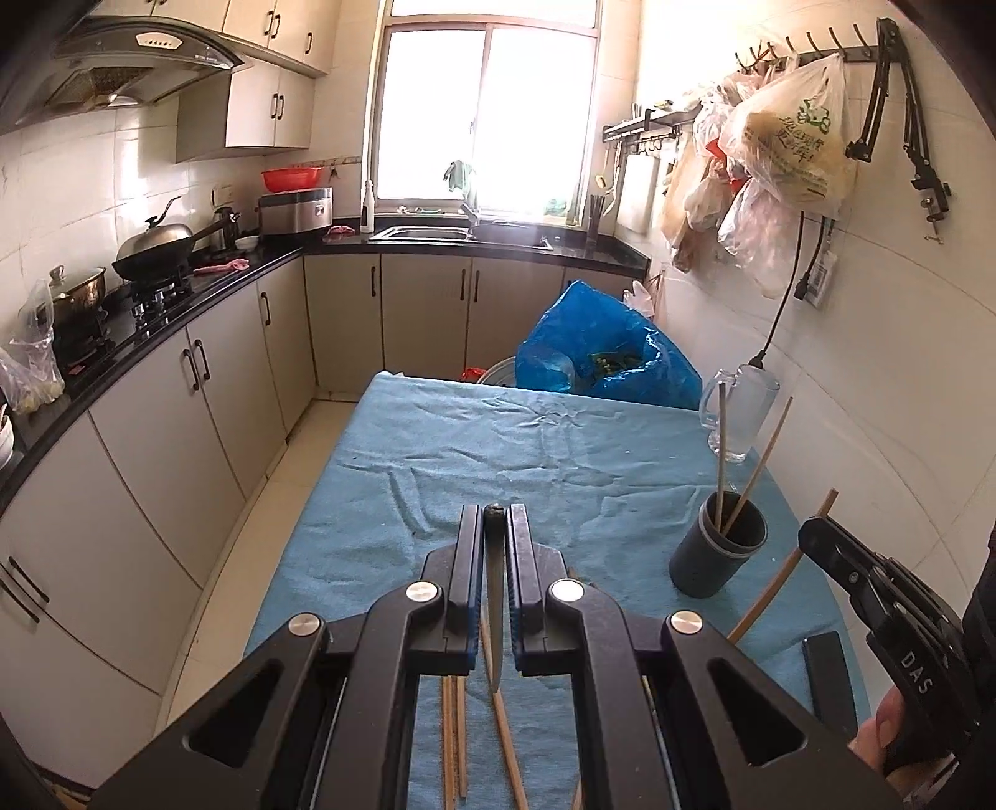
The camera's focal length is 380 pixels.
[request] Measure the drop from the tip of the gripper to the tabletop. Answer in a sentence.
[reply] The tips are 24cm up.
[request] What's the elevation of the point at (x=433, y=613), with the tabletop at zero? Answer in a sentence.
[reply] Its height is 26cm.
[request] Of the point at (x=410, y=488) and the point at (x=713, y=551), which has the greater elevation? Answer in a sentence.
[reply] It's the point at (x=713, y=551).
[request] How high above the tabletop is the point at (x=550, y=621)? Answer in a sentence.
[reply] It's 27cm up.
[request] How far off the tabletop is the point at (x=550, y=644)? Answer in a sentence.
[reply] Its height is 27cm.
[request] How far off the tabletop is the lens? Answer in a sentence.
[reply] The camera is at 34cm.
